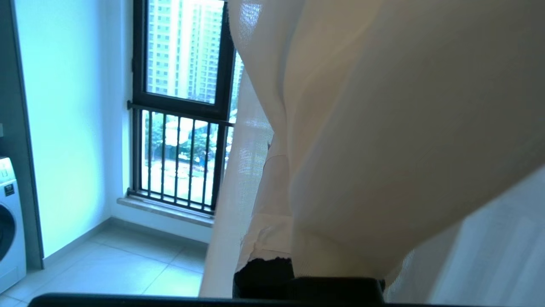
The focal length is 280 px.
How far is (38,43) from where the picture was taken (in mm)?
1548

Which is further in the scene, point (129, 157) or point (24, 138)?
point (129, 157)

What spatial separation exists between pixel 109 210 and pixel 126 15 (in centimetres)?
154.5

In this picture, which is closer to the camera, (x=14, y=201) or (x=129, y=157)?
(x=14, y=201)

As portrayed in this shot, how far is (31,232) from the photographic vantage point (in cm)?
172.3

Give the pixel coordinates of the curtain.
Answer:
(383, 128)

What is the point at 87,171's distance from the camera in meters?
2.039

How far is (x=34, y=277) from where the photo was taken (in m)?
1.751

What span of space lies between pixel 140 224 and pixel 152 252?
1.028 feet

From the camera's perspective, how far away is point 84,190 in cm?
204.8

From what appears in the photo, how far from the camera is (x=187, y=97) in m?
2.085

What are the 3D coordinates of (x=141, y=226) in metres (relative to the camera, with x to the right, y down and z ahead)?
(-1.118, 0.601, 2.300)

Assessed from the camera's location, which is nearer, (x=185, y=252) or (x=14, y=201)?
(x=14, y=201)

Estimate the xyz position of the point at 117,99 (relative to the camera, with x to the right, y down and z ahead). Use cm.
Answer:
(-118.6, -41.6, 206.4)

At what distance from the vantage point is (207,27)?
75.58 inches

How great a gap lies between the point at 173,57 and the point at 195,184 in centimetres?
99.2

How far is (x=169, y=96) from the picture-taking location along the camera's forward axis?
209.4cm

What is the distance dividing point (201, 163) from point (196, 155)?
0.223 feet
